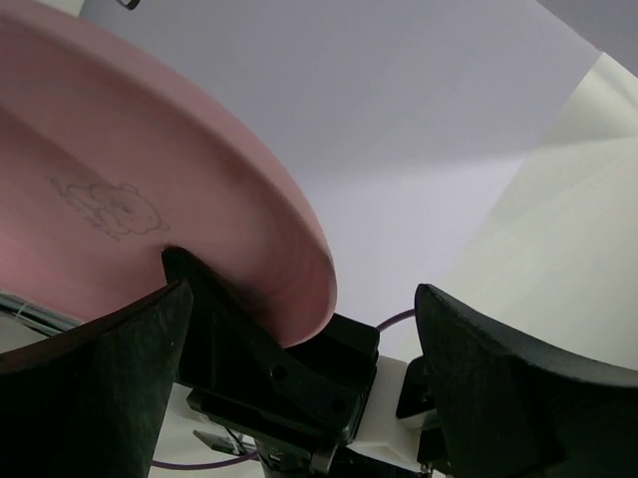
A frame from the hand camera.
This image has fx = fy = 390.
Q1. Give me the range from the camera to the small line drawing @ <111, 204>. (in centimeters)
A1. The small line drawing @ <111, 204> is at a depth of 16.6 cm.

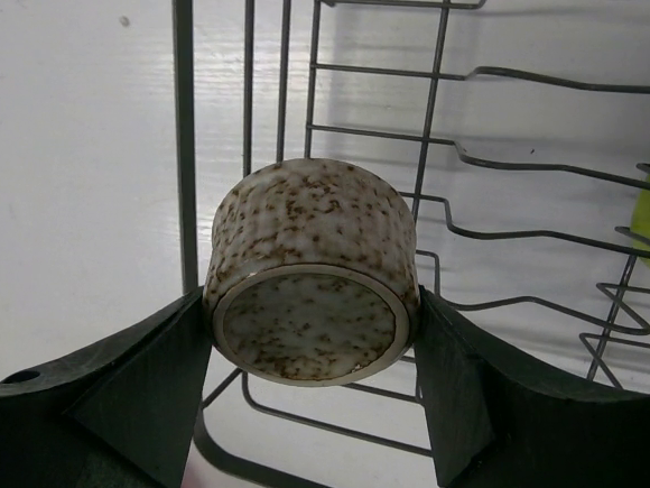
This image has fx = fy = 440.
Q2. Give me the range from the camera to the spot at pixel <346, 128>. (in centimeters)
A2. The spot at pixel <346, 128> is at a depth of 25.0 cm.

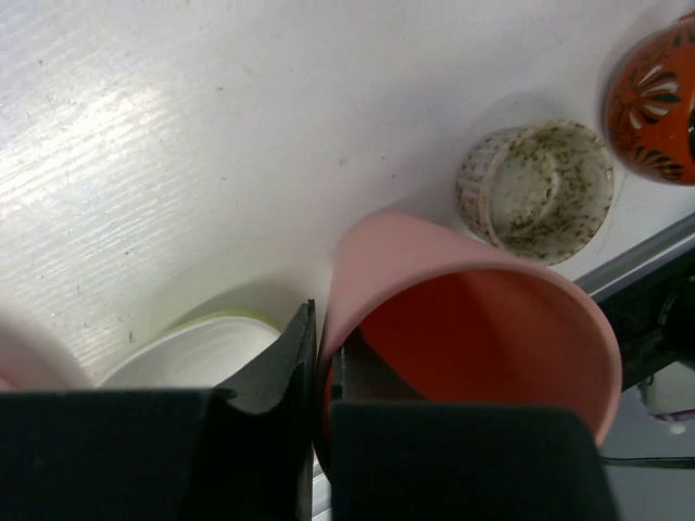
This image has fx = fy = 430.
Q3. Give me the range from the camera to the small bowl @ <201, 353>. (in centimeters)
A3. The small bowl @ <201, 353> is at a depth of 23.8 cm.

